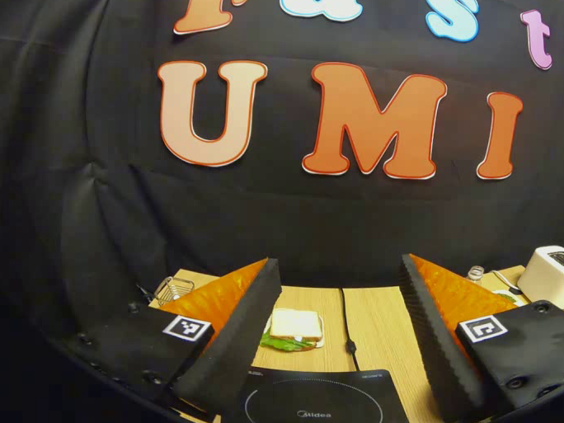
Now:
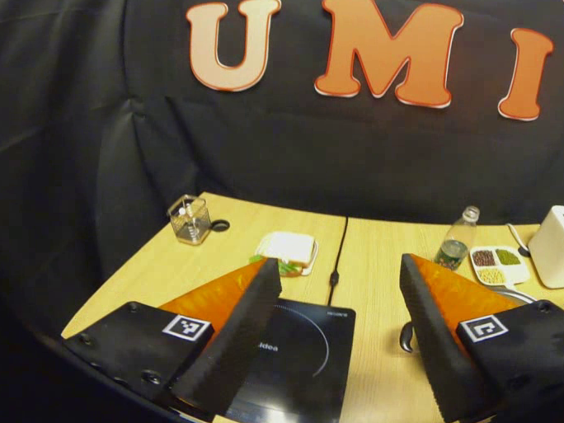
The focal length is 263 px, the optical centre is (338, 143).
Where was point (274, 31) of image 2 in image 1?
[258, 101]
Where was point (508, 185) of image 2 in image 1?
[489, 237]
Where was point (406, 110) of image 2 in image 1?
[393, 183]
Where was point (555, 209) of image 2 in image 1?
[538, 250]
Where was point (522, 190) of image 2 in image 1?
[499, 242]
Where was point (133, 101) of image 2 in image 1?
[94, 165]
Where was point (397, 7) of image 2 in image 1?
[385, 77]
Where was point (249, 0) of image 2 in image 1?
[231, 63]
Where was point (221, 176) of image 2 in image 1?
[195, 253]
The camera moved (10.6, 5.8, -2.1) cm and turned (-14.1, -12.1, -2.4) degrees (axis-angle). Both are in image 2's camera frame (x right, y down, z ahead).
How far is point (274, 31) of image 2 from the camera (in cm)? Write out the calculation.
In image 1: (258, 101)
Lens distortion: too large to triangulate
Depth ≈ 61.1 cm
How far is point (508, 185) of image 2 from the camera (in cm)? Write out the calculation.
In image 1: (489, 237)
Lens distortion: too large to triangulate
Depth ≈ 68.4 cm
